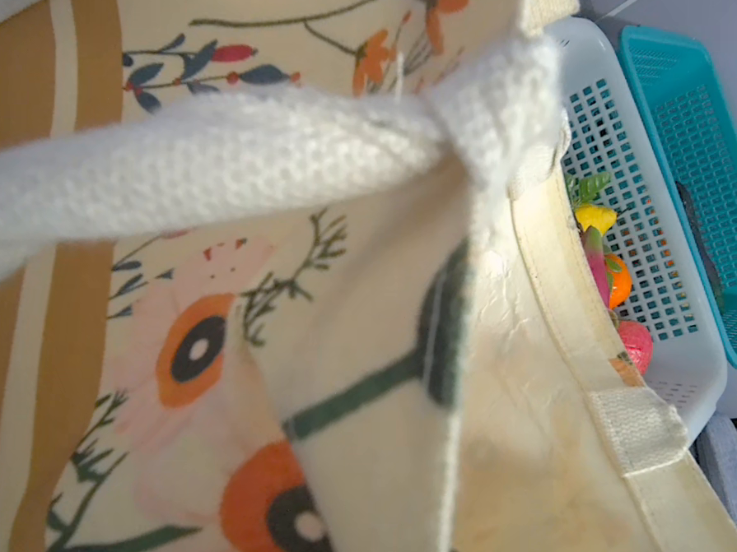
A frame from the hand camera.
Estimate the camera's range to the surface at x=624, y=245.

538 millimeters

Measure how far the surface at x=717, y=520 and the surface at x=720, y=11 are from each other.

737 millimeters

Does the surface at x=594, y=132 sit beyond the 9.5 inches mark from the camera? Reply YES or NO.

YES

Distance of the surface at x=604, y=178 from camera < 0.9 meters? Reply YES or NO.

YES

